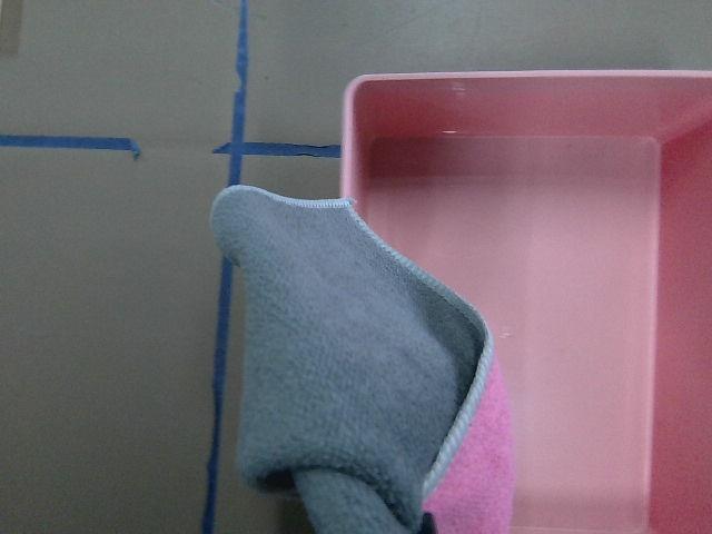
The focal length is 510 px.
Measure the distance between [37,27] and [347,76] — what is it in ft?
0.872

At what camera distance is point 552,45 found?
0.402m

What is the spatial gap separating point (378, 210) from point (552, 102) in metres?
0.145

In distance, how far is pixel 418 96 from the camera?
0.337 m

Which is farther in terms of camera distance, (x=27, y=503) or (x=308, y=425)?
(x=27, y=503)

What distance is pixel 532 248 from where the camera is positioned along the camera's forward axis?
39.9 centimetres

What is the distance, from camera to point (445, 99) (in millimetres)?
342

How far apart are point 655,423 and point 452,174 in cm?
24.4

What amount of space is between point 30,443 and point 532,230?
444 millimetres

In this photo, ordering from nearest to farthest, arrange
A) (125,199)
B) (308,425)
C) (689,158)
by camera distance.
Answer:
(308,425), (689,158), (125,199)

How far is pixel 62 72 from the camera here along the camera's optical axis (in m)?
0.427

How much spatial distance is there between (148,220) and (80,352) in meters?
0.122

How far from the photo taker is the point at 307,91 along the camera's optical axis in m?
0.413

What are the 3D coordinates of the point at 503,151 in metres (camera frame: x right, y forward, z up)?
(0.114, 0.401, 0.088)

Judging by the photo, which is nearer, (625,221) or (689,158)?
(689,158)

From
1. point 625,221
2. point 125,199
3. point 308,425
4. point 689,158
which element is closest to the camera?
point 308,425

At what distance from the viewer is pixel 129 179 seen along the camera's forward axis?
422 millimetres

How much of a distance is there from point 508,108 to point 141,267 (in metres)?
0.308

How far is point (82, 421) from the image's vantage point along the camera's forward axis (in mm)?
423

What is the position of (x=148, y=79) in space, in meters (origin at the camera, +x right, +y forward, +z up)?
(-0.171, 0.422, 0.152)

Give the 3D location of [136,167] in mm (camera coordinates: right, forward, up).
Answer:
(-181, 422, 80)

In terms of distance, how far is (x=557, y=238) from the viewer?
398 mm
